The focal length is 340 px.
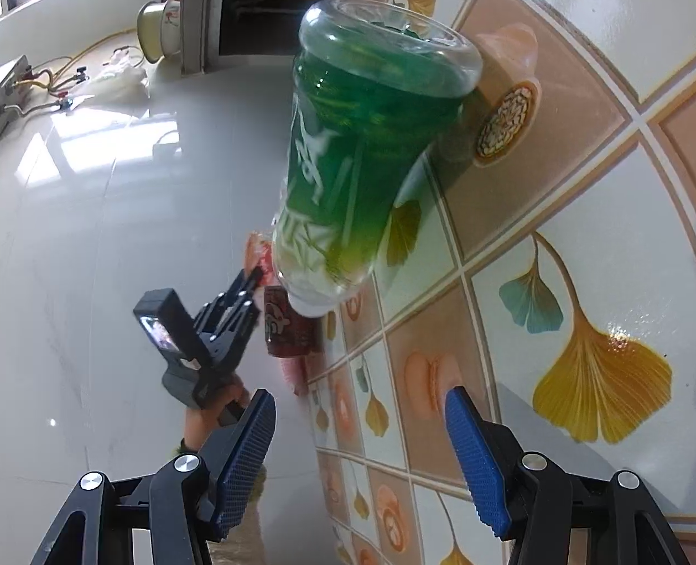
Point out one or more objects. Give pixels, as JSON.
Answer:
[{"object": "green plastic bottle", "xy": [368, 160]}]

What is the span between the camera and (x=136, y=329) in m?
0.537

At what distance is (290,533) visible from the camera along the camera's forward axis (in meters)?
0.447

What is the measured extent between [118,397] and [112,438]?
7.6 cm

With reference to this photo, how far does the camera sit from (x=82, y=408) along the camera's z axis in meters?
0.450

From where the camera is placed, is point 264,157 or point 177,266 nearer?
point 177,266

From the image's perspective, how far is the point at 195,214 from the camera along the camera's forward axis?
655 millimetres

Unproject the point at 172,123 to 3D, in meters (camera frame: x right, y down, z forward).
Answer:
(-0.462, -0.430, 0.747)

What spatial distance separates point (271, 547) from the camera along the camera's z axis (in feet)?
1.407

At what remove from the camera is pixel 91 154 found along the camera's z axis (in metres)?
0.655

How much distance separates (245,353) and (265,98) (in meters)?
0.728

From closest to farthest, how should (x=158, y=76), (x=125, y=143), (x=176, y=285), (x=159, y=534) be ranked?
(x=159, y=534) < (x=176, y=285) < (x=125, y=143) < (x=158, y=76)

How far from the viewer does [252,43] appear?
91.4cm

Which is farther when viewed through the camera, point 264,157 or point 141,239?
point 264,157

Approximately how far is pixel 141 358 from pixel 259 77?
0.877 m

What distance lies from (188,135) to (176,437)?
2.267 ft

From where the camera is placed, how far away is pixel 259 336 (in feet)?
1.908

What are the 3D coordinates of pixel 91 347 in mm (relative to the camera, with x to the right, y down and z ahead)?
(-484, 107, 498)
